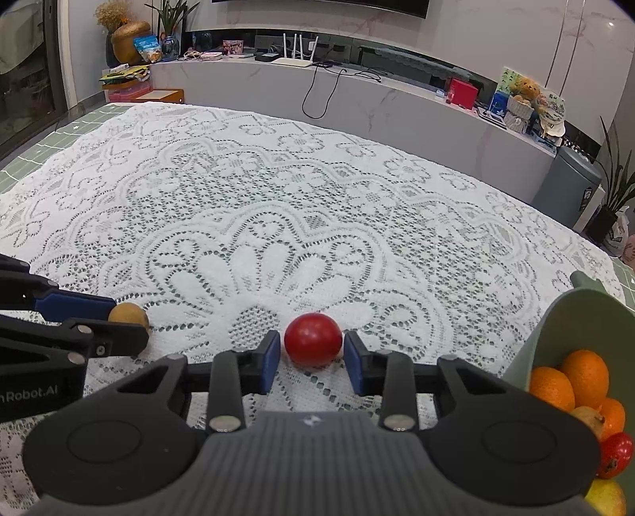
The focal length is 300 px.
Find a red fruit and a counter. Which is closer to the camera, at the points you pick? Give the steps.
Red fruit: at (314, 337), depth ≈ 14.1 cm
Counter: at (278, 179), depth ≈ 29.3 cm
Comparison: 14.1 < 29.3
Closer to the camera: red fruit
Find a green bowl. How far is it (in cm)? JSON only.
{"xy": [556, 318], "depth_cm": 11.3}
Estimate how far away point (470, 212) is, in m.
0.30
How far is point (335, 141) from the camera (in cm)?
37.1
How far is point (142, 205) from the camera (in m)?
0.25
